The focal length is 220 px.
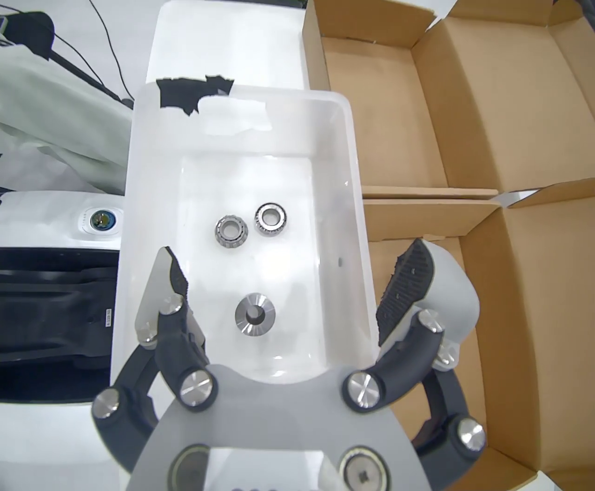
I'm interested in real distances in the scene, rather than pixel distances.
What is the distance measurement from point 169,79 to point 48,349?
0.621 metres

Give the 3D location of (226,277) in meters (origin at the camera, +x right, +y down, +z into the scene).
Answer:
(-0.075, 0.045, 0.256)

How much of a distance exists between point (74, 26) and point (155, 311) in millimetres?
1698

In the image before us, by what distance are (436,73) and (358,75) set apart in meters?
0.125

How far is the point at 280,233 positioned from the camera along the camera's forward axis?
10.85 inches

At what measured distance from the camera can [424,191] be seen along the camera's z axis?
0.238 metres

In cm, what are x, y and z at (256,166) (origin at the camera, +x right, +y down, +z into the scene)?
(-4.5, -9.3, 28.9)

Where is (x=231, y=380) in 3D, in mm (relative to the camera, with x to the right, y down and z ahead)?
(-16, 39, 60)

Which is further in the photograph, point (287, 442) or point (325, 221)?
point (325, 221)

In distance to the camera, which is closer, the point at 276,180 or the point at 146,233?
the point at 146,233

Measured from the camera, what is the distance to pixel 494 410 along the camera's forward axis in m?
0.255

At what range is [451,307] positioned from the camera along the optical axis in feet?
0.253

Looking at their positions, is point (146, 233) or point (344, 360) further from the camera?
point (344, 360)

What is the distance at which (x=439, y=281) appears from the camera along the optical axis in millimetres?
79

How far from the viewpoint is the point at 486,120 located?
10.96 inches

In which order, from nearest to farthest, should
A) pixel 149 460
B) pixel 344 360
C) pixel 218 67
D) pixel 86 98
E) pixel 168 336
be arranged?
pixel 149 460, pixel 168 336, pixel 344 360, pixel 218 67, pixel 86 98

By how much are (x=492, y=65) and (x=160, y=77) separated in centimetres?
48.1

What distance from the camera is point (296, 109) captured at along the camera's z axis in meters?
0.222

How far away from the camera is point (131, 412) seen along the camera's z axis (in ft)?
0.209

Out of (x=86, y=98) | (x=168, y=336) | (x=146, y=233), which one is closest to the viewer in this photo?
(x=168, y=336)

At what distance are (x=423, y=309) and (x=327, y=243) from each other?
18.3cm

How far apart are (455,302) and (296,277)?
19.9cm

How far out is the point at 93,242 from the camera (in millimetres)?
446
